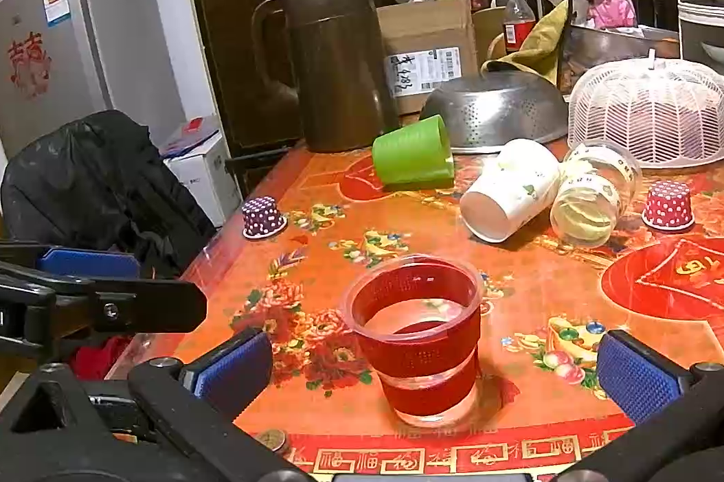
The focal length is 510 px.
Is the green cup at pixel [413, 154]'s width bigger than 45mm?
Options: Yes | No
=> Yes
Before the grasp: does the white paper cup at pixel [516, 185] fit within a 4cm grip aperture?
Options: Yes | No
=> No
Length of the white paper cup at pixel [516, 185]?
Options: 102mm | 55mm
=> 102mm
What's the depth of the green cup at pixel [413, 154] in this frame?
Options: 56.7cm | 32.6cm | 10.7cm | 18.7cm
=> 56.7cm
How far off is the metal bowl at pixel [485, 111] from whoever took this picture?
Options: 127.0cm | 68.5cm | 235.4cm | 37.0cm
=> 68.5cm
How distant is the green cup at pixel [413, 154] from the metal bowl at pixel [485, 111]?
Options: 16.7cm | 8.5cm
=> 16.7cm
